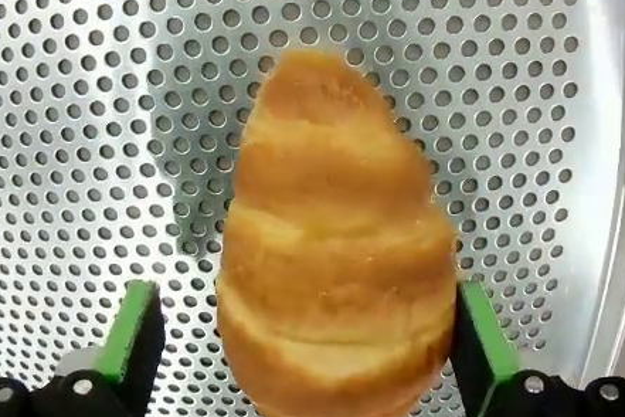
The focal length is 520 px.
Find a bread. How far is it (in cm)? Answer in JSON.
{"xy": [330, 253], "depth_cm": 11.4}
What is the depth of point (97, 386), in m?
0.09
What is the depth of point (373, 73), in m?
0.14
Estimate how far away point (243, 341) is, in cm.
12.0
